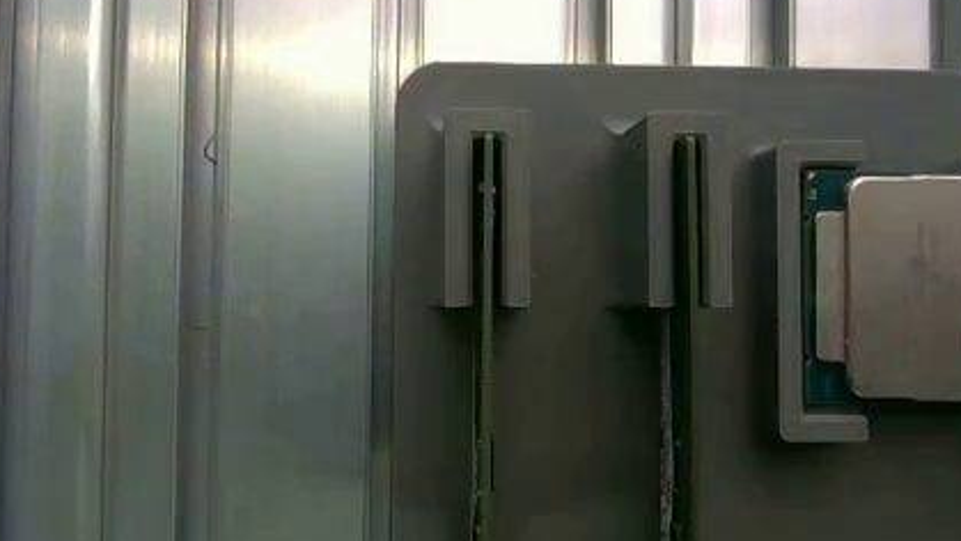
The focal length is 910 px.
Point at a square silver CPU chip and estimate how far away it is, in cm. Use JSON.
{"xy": [941, 257], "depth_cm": 17.1}
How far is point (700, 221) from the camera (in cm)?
16.1
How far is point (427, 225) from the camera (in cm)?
18.2
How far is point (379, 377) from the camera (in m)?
0.186
